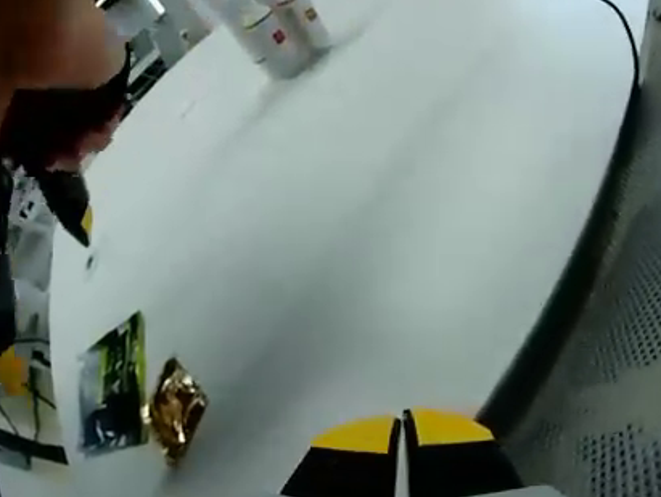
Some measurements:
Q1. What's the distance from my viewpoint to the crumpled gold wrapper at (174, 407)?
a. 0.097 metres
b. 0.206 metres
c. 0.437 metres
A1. b.

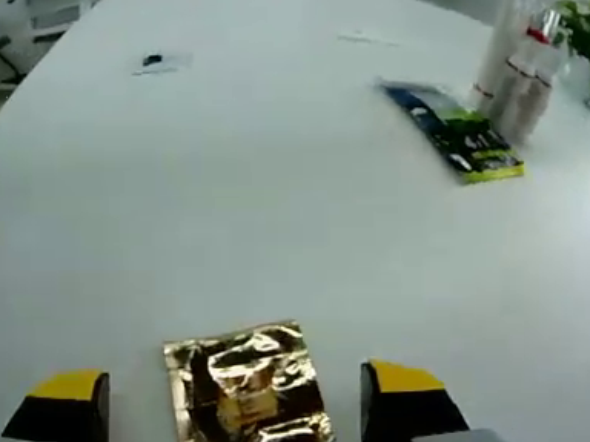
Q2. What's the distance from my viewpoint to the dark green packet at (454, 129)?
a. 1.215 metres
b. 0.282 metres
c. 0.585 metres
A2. b.

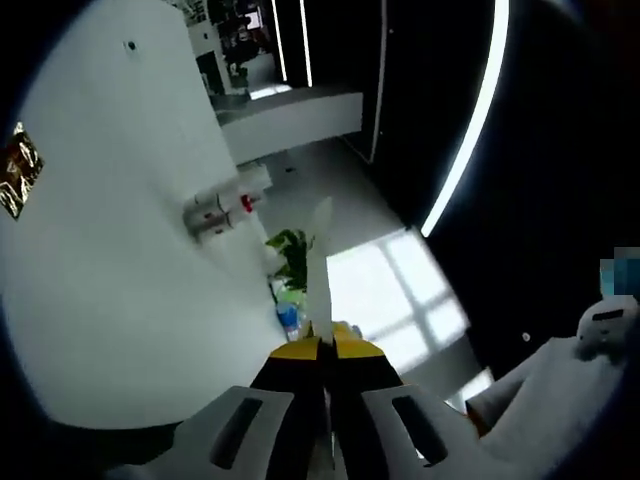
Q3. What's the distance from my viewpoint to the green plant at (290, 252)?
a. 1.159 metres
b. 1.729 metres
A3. a.

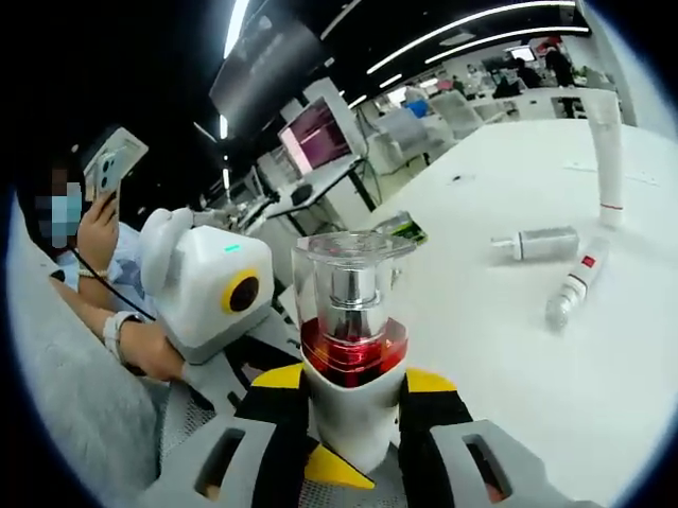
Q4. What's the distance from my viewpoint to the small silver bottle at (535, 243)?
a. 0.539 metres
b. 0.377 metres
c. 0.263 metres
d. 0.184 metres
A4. d.

